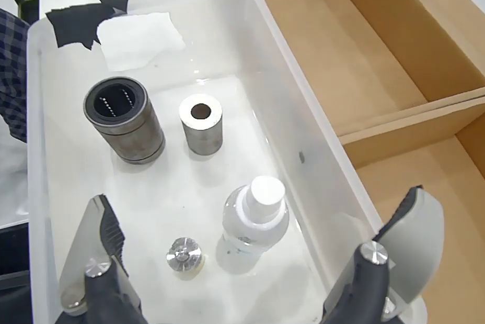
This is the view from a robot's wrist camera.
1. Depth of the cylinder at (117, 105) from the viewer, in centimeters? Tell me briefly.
From where the picture was taken, the cylinder at (117, 105) is about 22.9 centimeters away.
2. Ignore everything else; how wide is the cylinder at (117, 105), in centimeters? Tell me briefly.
For the cylinder at (117, 105), the width is 4.9 centimeters.
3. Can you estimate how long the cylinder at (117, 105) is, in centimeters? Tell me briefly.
A ruler laid along the cylinder at (117, 105) would read about 8.2 centimeters.
